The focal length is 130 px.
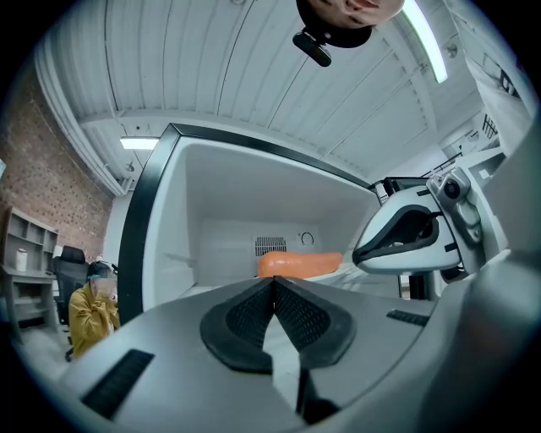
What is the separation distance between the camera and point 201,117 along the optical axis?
4.063ft

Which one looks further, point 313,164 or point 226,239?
point 226,239

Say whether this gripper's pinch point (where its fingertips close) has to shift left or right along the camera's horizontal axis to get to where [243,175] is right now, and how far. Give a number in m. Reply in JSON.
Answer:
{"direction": "left", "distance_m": 0.045}

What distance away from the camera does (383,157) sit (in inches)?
85.52

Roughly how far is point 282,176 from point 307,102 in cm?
185.5

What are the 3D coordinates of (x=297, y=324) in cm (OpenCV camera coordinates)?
(1.9, 7.9, 7.6)

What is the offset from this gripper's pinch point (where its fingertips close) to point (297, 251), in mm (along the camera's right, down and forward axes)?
(66, 46, 235)

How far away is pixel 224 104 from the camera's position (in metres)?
1.230

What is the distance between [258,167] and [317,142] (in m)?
2.278

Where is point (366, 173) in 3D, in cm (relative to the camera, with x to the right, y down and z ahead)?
(241.8, -107.6, 272.7)

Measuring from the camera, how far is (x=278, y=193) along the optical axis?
207mm

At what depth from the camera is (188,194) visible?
0.143 metres

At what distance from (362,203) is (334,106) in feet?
6.275

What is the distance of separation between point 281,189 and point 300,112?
73.85 inches

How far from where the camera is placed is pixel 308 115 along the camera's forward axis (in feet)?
4.822

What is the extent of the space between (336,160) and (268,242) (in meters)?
2.499

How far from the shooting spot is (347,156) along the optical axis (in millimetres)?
2210

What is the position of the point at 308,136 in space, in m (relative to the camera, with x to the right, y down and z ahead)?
(0.601, -1.274, 1.810)

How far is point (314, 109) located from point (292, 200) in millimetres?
1896

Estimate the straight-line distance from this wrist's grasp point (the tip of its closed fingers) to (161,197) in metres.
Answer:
0.120

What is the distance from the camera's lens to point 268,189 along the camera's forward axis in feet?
0.634

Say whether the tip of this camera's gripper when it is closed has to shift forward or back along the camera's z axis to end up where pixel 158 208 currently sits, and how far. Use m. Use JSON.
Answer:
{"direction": "back", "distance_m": 0.031}

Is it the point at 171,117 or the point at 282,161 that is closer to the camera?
the point at 282,161

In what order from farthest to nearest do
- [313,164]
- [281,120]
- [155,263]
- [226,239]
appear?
[281,120] → [226,239] → [313,164] → [155,263]

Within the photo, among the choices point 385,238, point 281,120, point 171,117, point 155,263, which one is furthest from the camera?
point 281,120

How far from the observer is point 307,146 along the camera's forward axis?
1.901 m
